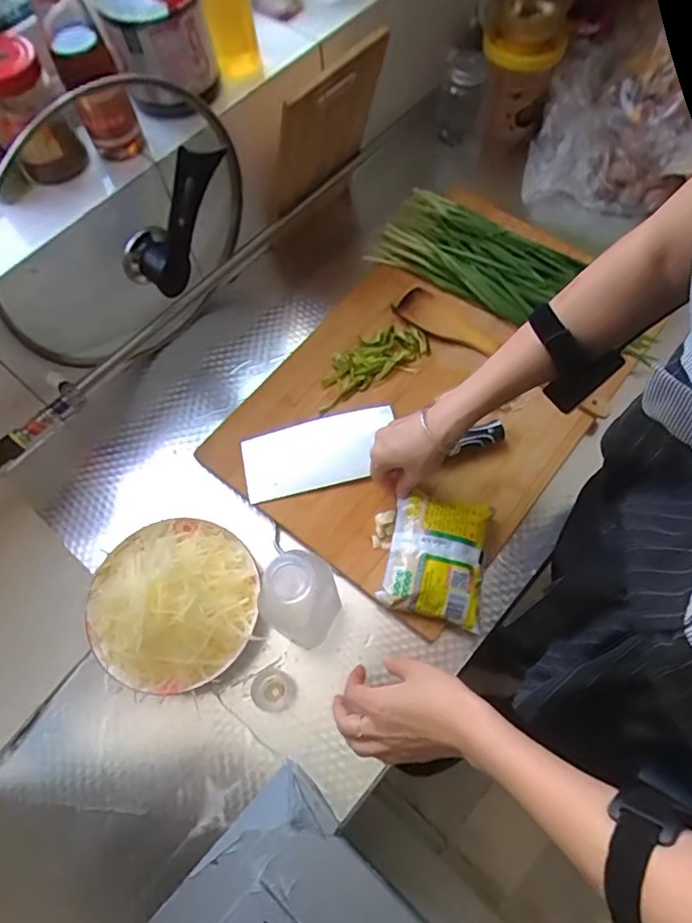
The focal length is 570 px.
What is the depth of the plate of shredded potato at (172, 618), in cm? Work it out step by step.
Edges: (172, 518), (172, 696)
Physical span: about 18.5 cm
Span in pixels = 696 - 518 = 178 px
Distance = focal length * physical span / span in pixels = 570 * 18.5 / 178 = 59.2 cm
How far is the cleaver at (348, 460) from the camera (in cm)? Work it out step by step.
Edges: (246, 485), (500, 422)
Physical span: about 30.8 cm
Span in pixels = sqrt((500 - 246)^2 + (485 - 422)^2) = 262 px
Distance = focal length * physical span / span in pixels = 570 * 30.8 / 262 = 67.0 cm
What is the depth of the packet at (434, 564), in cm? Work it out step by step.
Edges: (454, 502), (427, 618)
Physical span: about 12.7 cm
Span in pixels = sqrt((454 - 427)^2 + (618 - 502)^2) = 119 px
Distance = focal length * physical span / span in pixels = 570 * 12.7 / 119 = 60.8 cm
